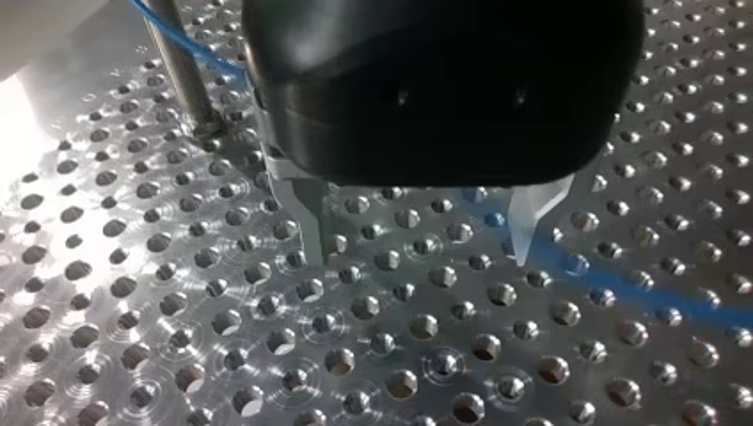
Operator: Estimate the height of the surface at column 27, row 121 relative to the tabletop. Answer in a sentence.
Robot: It's 0.0 cm up.
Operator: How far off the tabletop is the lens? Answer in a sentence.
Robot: The camera is at 15.4 cm.
